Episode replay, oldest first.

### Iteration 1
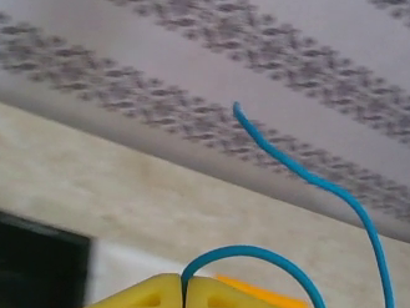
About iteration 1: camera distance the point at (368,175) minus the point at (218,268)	159 millimeters
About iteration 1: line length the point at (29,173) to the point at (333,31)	360 millimeters

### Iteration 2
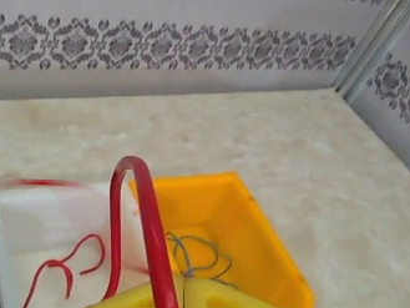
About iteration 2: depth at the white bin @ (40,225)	402 millimeters
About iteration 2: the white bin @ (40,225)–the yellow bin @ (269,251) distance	201 millimeters
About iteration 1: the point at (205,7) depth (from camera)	494 millimeters
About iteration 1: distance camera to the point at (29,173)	506 millimeters
